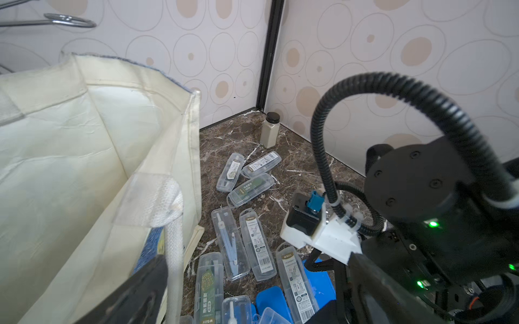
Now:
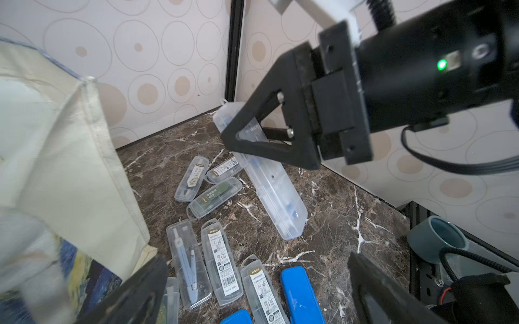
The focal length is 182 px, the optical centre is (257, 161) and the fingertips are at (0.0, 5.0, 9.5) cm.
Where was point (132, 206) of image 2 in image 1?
[197, 188]
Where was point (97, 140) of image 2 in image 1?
[190, 135]
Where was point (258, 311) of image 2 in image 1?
[288, 291]
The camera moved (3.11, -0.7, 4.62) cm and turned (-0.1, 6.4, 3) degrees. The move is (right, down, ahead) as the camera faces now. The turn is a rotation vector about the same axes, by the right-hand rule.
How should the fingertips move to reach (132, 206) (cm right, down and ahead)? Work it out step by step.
Match in image 1: (197, 188)
Lens distortion: small
With the camera's turn undone = (197, 188) rotated by (0.1, -6.4, -3) degrees = (175, 193)
Parallax in x = 175 - 132 = 43 px
Pixels from centre = 175 - 257 = -82 px
Depth = (focal length * move right - pixels from centre * move ahead) / parallax = (182 * 3.11 - (-82) * 4.62) / 43 = (566.02 - (-378.84)) / 43 = 944.86 / 43 = 22.0 cm
Right of the camera: about -15.2 cm
Down from the camera: about 5.1 cm
Offset = (right, down, depth) - fingertips = (-15.2, 5.1, 22.0) - (0.0, 5.0, 9.5) = (-15.2, 0.1, 12.5) cm
Between the fingers? no
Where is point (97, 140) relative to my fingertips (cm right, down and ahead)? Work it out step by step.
Match in image 1: (190, 135)
Lens distortion: small
With the camera's turn undone = (190, 135) rotated by (0.1, -6.4, -3) degrees = (164, 138)
Parallax in x = 164 - 97 = 67 px
Pixels from centre = 164 - 257 = -93 px
Depth = (focal length * move right - pixels from centre * move ahead) / parallax = (182 * 3.11 - (-93) * 4.62) / 67 = (566.02 - (-429.66)) / 67 = 995.68 / 67 = 14.9 cm
Right of the camera = (x - centre x) * depth / focal length = (97 - 257) * 14.9 / 182 = -13.1 cm
Down from the camera = (y - centre y) * depth / focal length = (140 - 161) * 14.9 / 182 = -1.7 cm
Offset = (right, down, depth) - fingertips = (-13.1, -1.7, 14.9) - (0.0, 5.0, 9.5) = (-13.1, -6.7, 5.4) cm
Between the fingers? no
